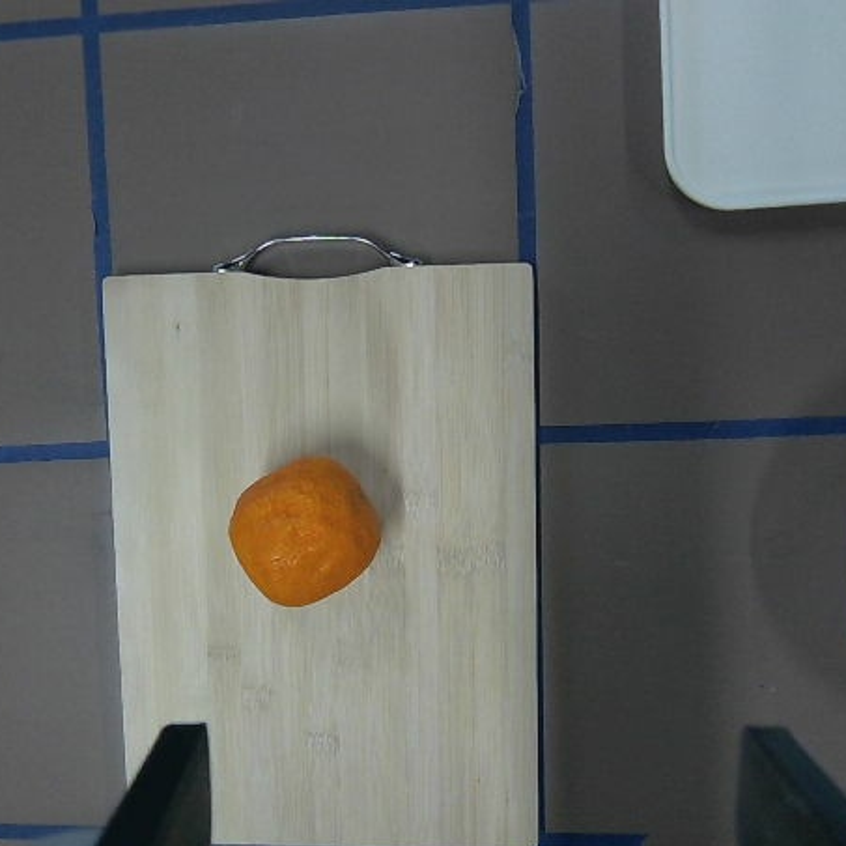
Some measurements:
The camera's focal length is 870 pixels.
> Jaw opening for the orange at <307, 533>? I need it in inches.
Somewhere near 2.9 in.
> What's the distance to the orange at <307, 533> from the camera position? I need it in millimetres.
Looks like 423 mm.
